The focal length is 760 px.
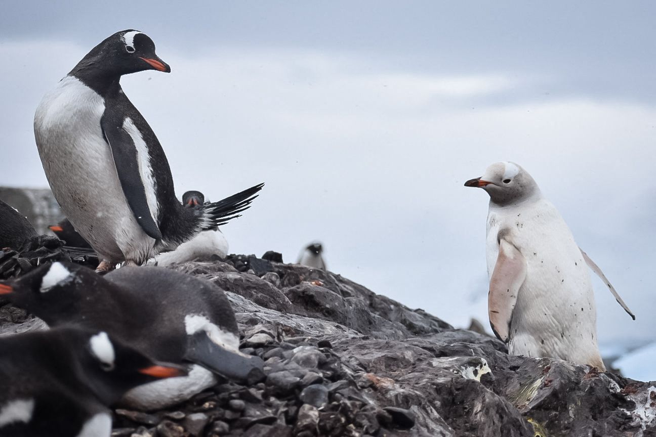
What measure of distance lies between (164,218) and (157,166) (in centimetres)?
44

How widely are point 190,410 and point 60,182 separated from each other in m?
3.86

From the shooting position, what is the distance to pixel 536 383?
386 centimetres

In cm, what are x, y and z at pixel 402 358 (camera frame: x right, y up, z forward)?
(32, -61, 333)

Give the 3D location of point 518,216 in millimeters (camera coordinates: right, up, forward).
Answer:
(1538, 18, 6164)

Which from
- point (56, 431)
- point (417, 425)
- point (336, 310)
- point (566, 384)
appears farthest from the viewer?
point (336, 310)

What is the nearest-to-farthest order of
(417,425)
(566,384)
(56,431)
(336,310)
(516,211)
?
(56,431)
(417,425)
(566,384)
(336,310)
(516,211)

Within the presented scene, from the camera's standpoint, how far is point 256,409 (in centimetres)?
262

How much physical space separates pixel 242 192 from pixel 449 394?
4336 millimetres

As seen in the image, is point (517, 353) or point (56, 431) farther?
point (517, 353)

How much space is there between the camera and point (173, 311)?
9.02 ft

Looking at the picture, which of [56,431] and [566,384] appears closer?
[56,431]

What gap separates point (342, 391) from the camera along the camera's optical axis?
2760 millimetres

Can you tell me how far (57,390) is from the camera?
2275mm

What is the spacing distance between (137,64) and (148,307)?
3.91 metres

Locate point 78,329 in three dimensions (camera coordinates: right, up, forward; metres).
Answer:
(-0.78, -0.34, 2.37)

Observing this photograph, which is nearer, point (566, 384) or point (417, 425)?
point (417, 425)

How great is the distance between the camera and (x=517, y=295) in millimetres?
5848

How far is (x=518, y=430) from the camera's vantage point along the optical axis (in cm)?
330

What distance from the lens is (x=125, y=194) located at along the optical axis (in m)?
5.88

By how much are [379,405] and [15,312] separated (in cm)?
259

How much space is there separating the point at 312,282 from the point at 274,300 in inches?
63.6

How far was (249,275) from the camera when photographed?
4871 millimetres
